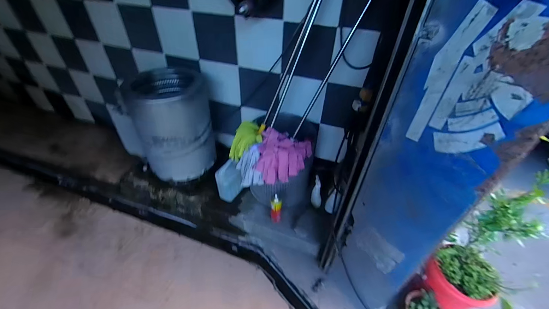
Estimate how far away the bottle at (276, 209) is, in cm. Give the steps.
Opposite edges: (276, 193), (275, 222)
Physical size: about 18.2 cm
Apparent size = sqrt((276 - 275)^2 + (222 - 193)^2) = 29 px
Focal length: about 240 px
Depth = focal length * physical size / apparent size = 240 * 18.2 / 29 = 150.6 cm
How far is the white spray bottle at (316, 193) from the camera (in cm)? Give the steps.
Opposite edges: (316, 175), (315, 208)
Physical size: about 23.2 cm
Apparent size = sqrt((316 - 315)^2 + (208 - 175)^2) = 33 px
Depth = focal length * physical size / apparent size = 240 * 23.2 / 33 = 168.7 cm
